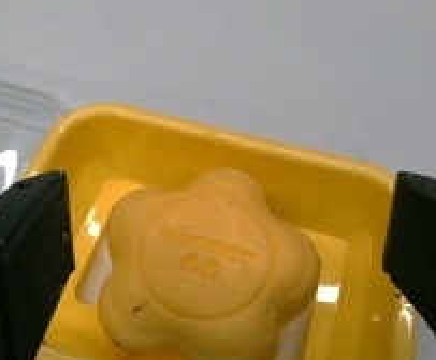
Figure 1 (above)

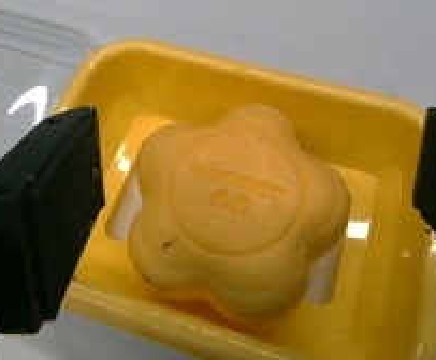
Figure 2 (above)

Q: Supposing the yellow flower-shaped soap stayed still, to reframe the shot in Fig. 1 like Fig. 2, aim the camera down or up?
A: Down.
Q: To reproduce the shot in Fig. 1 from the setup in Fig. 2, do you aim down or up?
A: Up.
